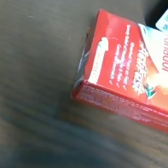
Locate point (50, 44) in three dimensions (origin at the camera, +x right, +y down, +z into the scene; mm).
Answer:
(-29, -33, 232)

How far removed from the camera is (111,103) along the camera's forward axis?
0.21 metres

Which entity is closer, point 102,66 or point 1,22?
point 102,66

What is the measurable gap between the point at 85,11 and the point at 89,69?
88 mm

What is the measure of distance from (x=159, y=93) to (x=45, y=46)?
9.5 centimetres

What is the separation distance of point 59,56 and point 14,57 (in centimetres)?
3.7

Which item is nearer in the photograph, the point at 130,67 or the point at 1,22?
the point at 130,67

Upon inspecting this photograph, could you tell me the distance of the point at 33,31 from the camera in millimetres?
232

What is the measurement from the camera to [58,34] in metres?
0.24

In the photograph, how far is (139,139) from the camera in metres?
0.22

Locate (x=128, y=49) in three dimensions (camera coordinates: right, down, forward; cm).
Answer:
(3.2, -2.6, 21.1)

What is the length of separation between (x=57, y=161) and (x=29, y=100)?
0.158 feet

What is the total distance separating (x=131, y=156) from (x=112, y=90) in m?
0.05

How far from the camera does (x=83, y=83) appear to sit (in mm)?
194

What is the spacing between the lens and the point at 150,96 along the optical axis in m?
0.20

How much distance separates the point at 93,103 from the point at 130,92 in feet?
0.10

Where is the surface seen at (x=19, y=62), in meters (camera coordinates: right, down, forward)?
(-0.052, -0.017, 0.215)

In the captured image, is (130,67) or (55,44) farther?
(55,44)

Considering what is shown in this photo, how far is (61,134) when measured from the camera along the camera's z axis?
20.1 centimetres

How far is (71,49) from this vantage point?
0.24 metres

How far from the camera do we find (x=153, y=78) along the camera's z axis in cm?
20.7
